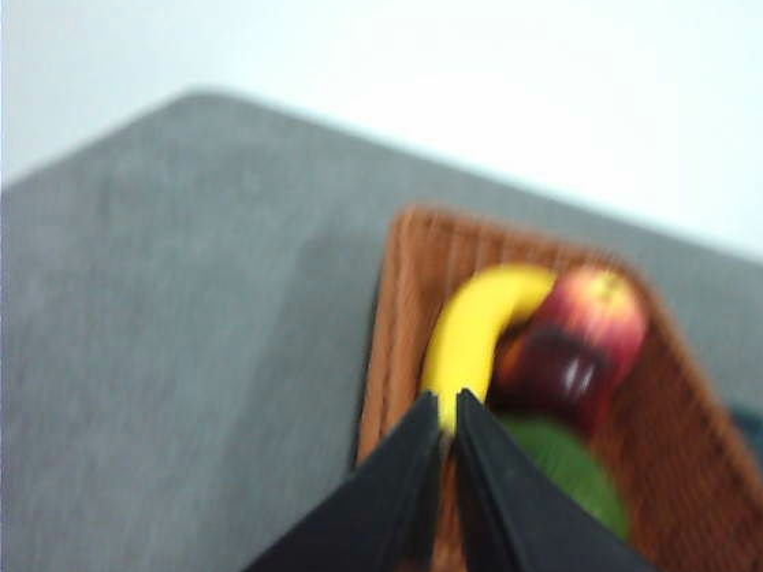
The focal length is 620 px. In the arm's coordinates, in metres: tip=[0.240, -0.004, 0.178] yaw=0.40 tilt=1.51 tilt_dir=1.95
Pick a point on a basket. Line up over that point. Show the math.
Basket: pixel (684, 465)
Spot straight below the gripper: below the image
Error right in the image ≈ 0.162 m
Error up in the image ≈ 0.155 m
Image right, in the arm's axes = (cos(yaw), sin(yaw)) = (cos(0.40), sin(0.40)) = (0.921, 0.389)
Image up, in the arm's axes = (-sin(yaw), cos(yaw)) = (-0.389, 0.921)
Move = error right * image right + error up * image up = 0.162 * (0.921, 0.389) + 0.155 * (-0.389, 0.921) = (0.089, 0.206) m
Goal = tip + move = (0.240, -0.004) + (0.089, 0.206) = (0.329, 0.202) m
Distance to move = sqrt(0.089^2 + 0.206^2) = 0.224 m
Lined up before moving (within 0.02 m)? 0.224 >= 0.02, so no
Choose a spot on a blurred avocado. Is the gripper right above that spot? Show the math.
Blurred avocado: pixel (568, 471)
Spot straight below the gripper: below the image
Error right in the image ≈ 0.078 m
Error up in the image ≈ 0.102 m
Image right, in the arm's axes = (cos(yaw), sin(yaw)) = (cos(0.40), sin(0.40)) = (0.921, 0.389)
Image up, in the arm's axes = (-sin(yaw), cos(yaw)) = (-0.389, 0.921)
Move = error right * image right + error up * image up = 0.078 * (0.921, 0.389) + 0.102 * (-0.389, 0.921) = (0.032, 0.124) m
Goal = tip + move = (0.240, -0.004) + (0.032, 0.124) = (0.272, 0.120) m
Distance to move = sqrt(0.032^2 + 0.124^2) = 0.128 m
Lined up (within 0.02 m)? 0.128 >= 0.02, so no
